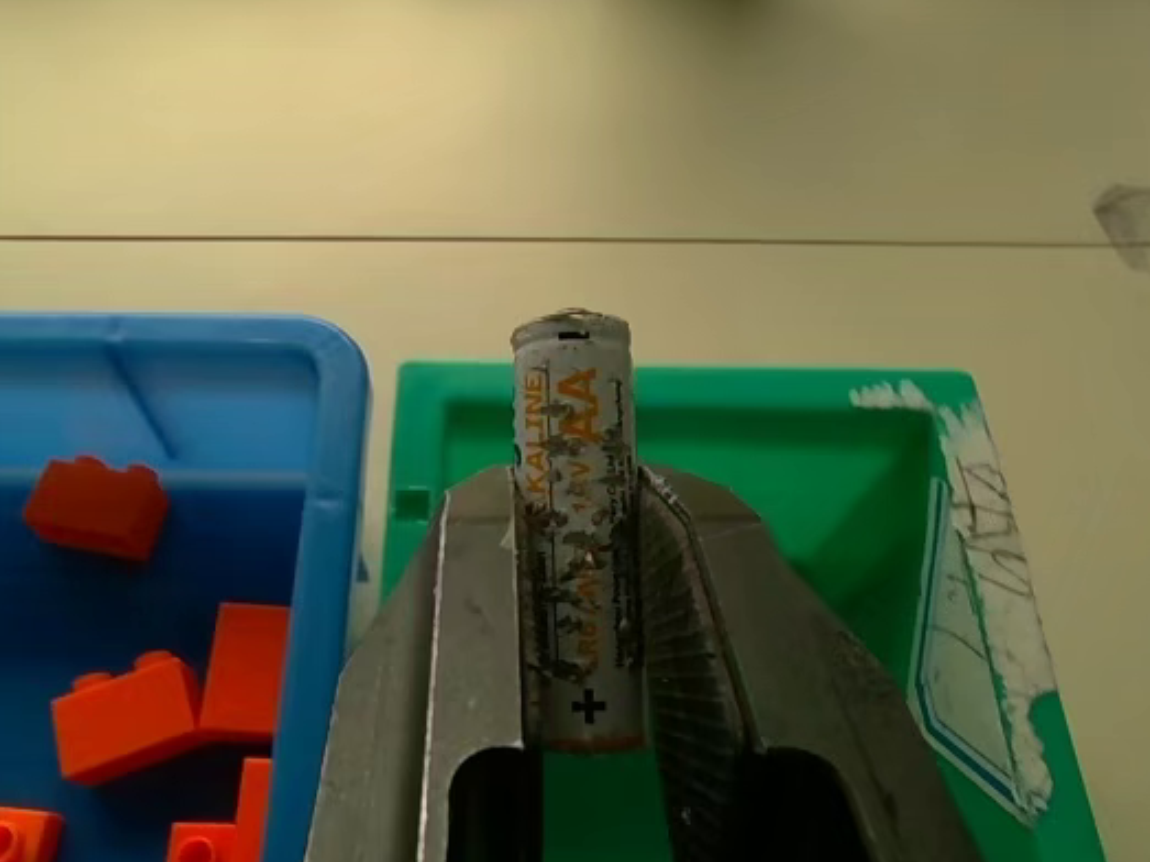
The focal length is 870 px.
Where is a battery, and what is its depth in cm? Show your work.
Location: (575, 412)
Endpoints: (570, 310), (585, 750)
Size in the image = sqrt((585 - 570)^2 + (750 - 310)^2) = 440 px
Physical size ≈ 4.5 cm
Distance = focal length * physical size / size in the image = 870 * 4.5 / 440 = 8.9 cm
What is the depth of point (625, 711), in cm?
8.5
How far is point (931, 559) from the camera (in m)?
0.172
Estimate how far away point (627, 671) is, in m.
0.086
